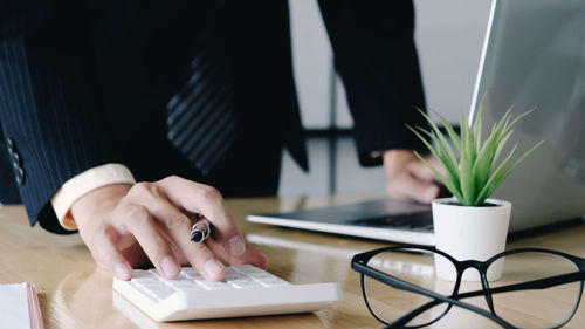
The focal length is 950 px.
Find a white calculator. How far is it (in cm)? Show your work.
Position in the image: (221, 295)
Edge pixels: (114, 288), (338, 295)
Size in pixels = √((338 - 114)² + (295 - 288)²) = 224 px
Real size ≈ 15.6 cm
Depth = focal length × real size / size in pixels = 950 × 15.6 / 224 = 66.2 cm
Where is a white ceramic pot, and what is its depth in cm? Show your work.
Position in the image: (469, 235)
Edge pixels: (435, 272), (502, 201)
Size in pixels = √((502 - 435)² + (272 - 201)²) = 98 px
Real size ≈ 7.7 cm
Depth = focal length × real size / size in pixels = 950 × 7.7 / 98 = 74.6 cm
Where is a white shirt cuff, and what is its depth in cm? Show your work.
Position in the image: (85, 187)
Edge pixels: (54, 210), (123, 165)
Size in pixels = √((123 - 54)² + (210 - 165)²) = 82 px
Real size ≈ 7.9 cm
Depth = focal length × real size / size in pixels = 950 × 7.9 / 82 = 91.5 cm
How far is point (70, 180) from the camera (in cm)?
91.6
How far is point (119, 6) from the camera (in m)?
1.171
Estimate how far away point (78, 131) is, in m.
0.943
